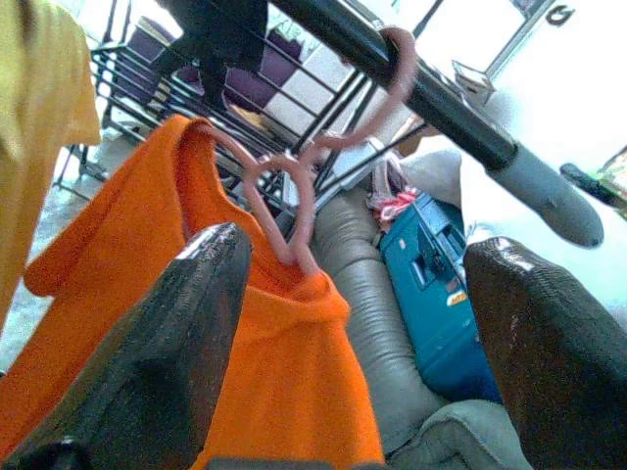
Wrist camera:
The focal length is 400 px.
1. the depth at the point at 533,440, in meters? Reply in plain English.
Seen from the camera, the point at 533,440 lies at a depth of 0.071m.
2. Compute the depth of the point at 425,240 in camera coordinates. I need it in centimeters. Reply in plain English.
Looking through the camera, the point at 425,240 is about 96.2cm away.
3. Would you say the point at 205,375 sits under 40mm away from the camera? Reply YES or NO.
NO.
